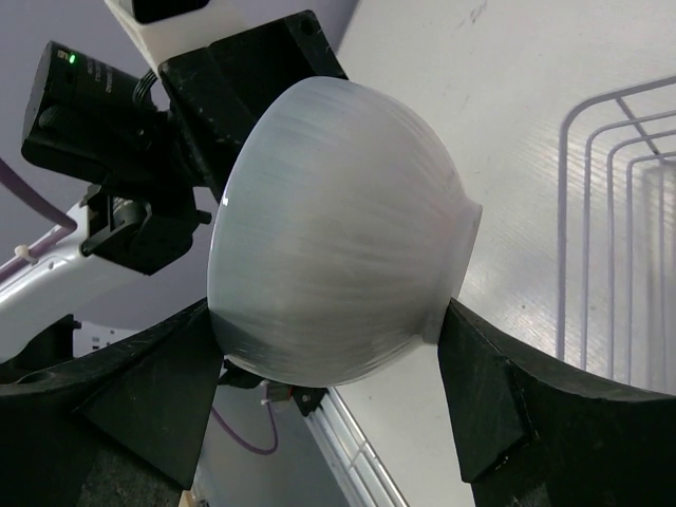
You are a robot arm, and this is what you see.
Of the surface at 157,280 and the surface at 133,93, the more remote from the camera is the surface at 157,280.
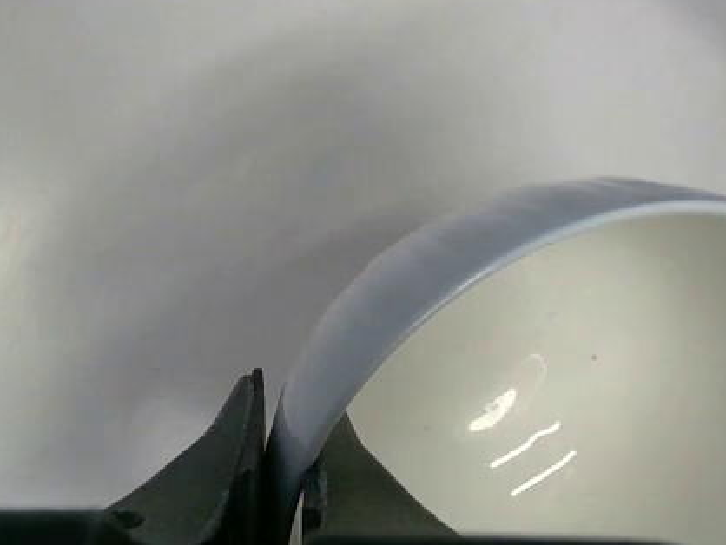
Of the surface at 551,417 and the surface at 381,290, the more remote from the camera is the surface at 551,417.
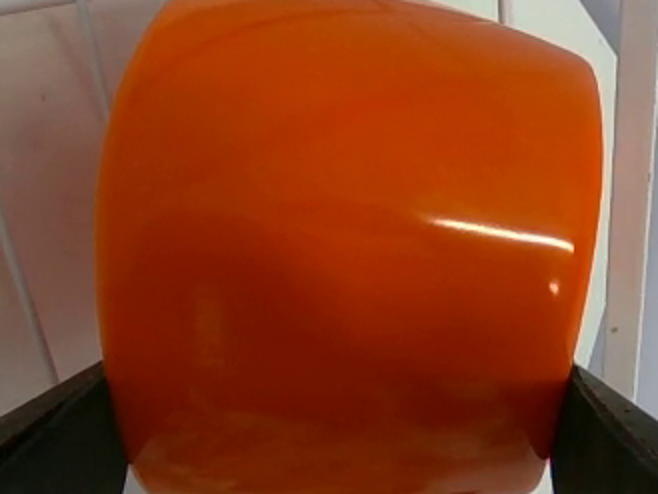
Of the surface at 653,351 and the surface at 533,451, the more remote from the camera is the surface at 653,351.
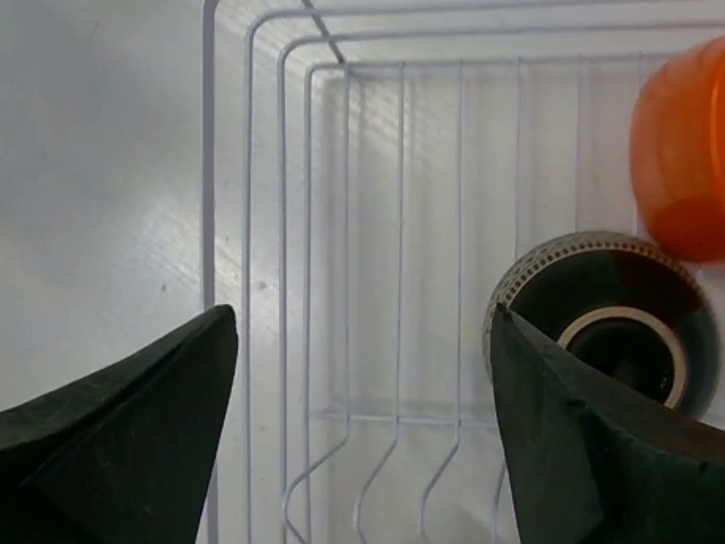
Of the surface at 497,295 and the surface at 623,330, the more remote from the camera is the surface at 497,295.
